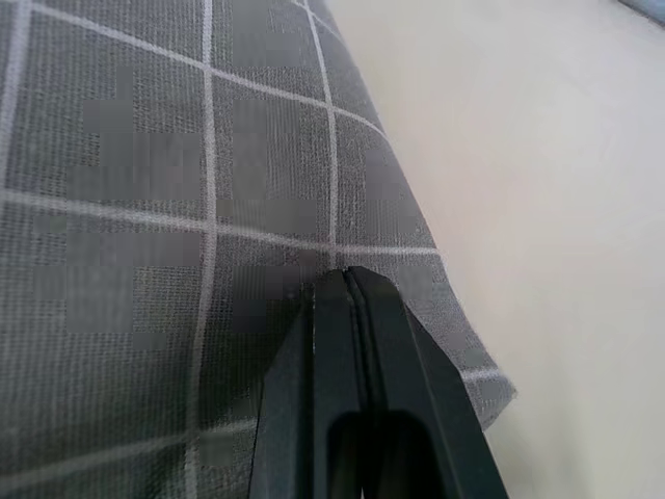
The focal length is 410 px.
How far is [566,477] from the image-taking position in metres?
0.107

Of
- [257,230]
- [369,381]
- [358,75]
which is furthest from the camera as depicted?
[358,75]

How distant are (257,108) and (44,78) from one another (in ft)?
0.139

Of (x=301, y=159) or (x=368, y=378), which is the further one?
(x=301, y=159)

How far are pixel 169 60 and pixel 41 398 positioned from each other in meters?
0.071

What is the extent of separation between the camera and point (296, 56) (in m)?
0.110

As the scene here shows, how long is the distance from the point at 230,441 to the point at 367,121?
0.090 m

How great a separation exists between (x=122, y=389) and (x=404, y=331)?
0.160ft

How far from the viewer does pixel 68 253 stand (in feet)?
0.227

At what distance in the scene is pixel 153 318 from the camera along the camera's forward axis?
7.4 centimetres

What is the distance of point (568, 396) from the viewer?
12.0 cm

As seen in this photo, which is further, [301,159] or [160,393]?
[301,159]

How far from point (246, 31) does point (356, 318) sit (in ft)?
0.260

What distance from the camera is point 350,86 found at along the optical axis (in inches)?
4.74

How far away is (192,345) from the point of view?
7.6 centimetres

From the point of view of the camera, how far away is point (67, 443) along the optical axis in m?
0.064

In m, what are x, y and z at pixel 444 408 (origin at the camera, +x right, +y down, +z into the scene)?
(0.017, 0.023, 0.060)

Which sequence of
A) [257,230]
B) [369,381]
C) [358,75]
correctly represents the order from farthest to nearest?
[358,75] > [257,230] > [369,381]

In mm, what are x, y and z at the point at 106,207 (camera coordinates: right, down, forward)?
(-40, -7, 74)

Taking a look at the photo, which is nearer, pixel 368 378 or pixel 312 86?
pixel 368 378

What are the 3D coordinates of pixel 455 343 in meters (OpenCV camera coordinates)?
(0.032, 0.023, 0.101)

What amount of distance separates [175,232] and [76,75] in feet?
0.116

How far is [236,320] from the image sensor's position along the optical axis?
82 millimetres
